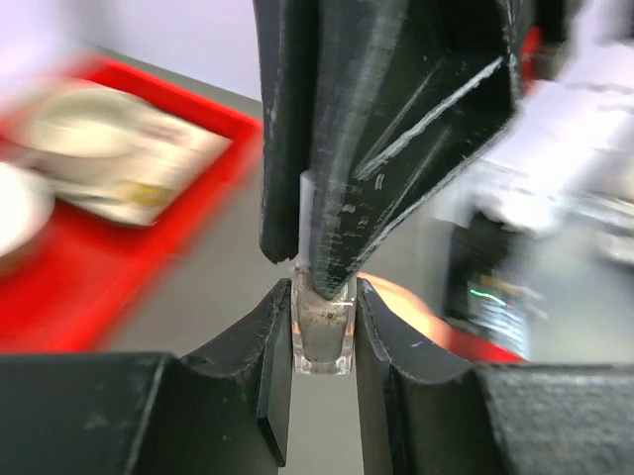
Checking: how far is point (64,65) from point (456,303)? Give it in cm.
79.9 cm
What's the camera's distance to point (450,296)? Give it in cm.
52.8 cm
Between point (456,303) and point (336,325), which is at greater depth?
Point (456,303)
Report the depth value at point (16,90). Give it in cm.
63.6 cm
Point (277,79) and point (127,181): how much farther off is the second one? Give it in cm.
40.6 cm
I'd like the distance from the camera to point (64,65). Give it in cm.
71.2 cm
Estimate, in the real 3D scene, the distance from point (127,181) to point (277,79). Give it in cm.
47.5 cm
